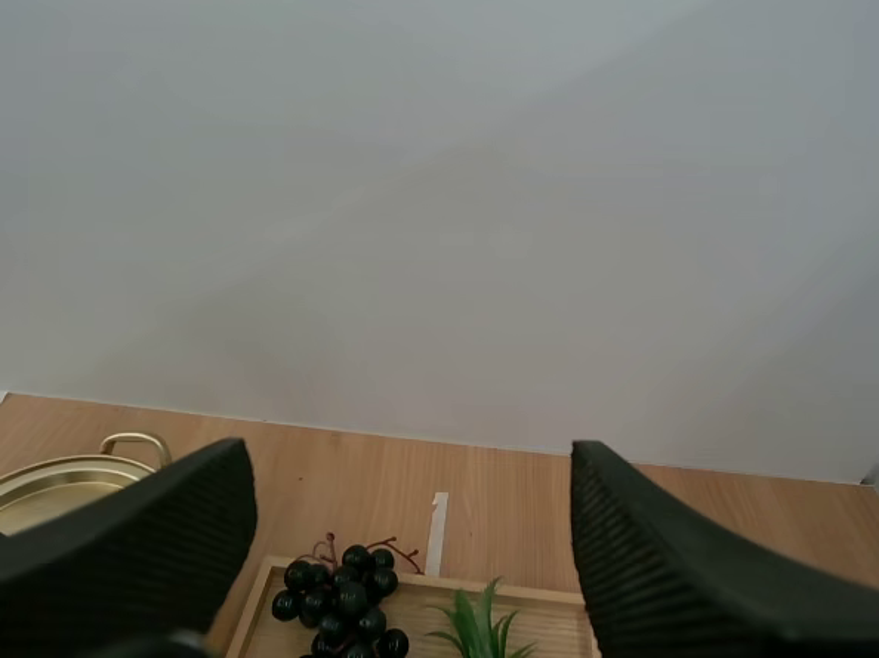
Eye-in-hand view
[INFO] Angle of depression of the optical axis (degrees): 41
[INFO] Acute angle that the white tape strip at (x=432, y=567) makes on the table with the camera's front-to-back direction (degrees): 4
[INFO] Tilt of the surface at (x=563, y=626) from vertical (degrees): 87
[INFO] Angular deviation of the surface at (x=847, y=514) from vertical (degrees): 90
